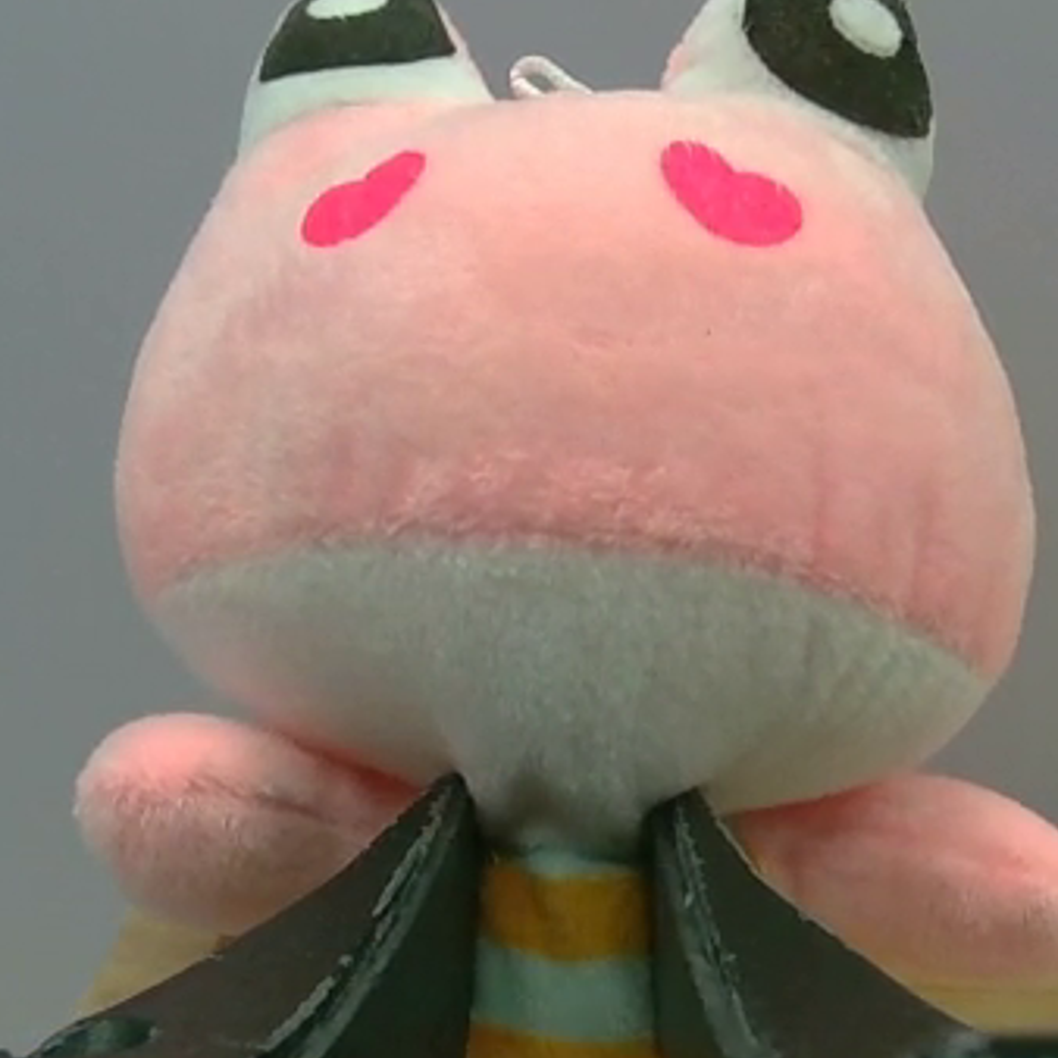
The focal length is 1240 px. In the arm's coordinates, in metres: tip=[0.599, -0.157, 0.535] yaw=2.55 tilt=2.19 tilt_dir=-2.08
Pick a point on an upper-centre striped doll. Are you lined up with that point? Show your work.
Upper-centre striped doll: at (574, 446)
Where the gripper would land if it went straight down: (572, 803)
Gap right in the image ≈ -0.004 m
Gap up in the image ≈ -0.018 m, after correcting for the viewing angle (in raw pixels, the point is above the landing spot)
Image right, in the arm's axes = (cos(yaw), sin(yaw)) = (cos(2.55), sin(2.55)) = (-0.830, 0.558)
Image up, in the arm's axes = (-sin(yaw), cos(yaw)) = (-0.558, -0.830)
Move = gap right × image right + gap up × image up = -0.004 × (-0.830, 0.558) + (-0.018) × (-0.558, -0.830) = (0.013, 0.013) m
Target = tip + move = (0.599, -0.157) + (0.013, 0.013) = (0.612, -0.144) m
Length of the move = √(0.013² + 0.013²) = 0.018 m
Lined up (within 0.02 m)? 0.018 < 0.02, so yes
